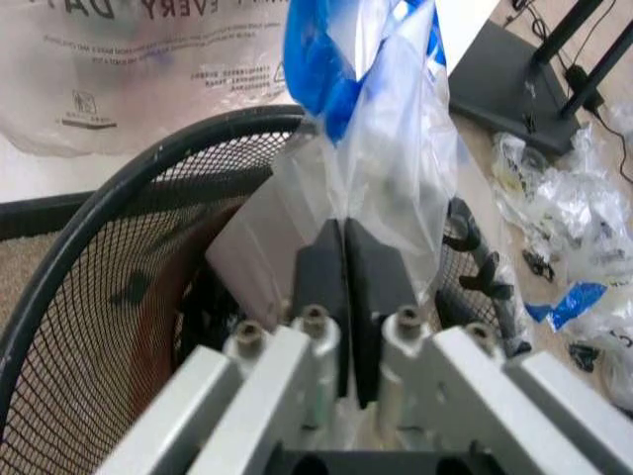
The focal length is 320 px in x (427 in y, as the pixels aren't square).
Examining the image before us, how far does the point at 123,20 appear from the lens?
0.783 ft

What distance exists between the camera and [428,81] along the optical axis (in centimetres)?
16.5

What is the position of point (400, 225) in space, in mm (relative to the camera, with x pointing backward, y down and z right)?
(-133, -5, 36)

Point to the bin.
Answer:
[88, 297]

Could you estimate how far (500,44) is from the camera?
1100 mm

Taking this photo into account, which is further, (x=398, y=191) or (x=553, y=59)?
(x=553, y=59)

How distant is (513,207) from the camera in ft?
2.752

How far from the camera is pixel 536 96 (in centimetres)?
104.1

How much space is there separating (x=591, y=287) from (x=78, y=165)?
0.897 metres

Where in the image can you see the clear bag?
(395, 167)

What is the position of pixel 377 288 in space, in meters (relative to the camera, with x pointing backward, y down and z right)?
(-0.098, 0.011, 0.019)

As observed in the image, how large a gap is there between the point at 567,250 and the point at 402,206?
3.051 ft

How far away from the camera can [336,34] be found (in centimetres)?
15.2

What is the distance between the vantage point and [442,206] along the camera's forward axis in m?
0.137

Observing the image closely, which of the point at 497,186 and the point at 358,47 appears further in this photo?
the point at 497,186

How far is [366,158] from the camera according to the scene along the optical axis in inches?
5.46

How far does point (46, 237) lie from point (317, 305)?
1.578ft

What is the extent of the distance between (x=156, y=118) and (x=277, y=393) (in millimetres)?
302

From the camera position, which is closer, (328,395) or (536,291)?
(328,395)
